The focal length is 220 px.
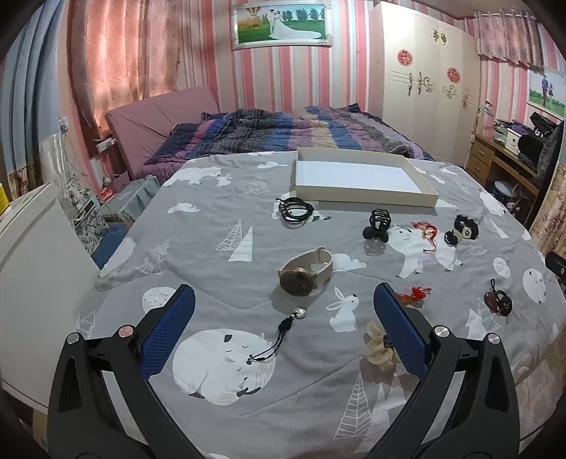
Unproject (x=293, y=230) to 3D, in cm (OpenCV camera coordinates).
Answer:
(1.8, 0.9, 37.2)

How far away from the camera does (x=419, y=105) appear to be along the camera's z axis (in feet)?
6.66

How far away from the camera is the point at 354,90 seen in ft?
8.35

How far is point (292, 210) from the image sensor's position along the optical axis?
41.7 cm

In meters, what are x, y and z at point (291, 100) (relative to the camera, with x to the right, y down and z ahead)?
(0.118, -1.764, 2.725)

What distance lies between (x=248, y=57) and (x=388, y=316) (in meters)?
3.30

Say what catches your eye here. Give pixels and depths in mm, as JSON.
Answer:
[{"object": "watch", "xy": [306, 272], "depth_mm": 255}]

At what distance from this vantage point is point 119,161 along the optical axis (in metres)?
1.25

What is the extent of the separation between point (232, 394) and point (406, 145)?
1549 millimetres

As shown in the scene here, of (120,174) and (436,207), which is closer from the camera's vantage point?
(436,207)

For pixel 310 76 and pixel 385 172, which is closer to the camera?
pixel 385 172

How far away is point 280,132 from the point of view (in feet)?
5.40

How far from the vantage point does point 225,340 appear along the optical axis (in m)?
0.22

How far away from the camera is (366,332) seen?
0.22 metres

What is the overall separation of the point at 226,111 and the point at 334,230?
3.16 meters

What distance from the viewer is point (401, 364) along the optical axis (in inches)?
7.07

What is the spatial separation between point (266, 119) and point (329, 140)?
729 mm

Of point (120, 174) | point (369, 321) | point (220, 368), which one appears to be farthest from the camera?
point (120, 174)
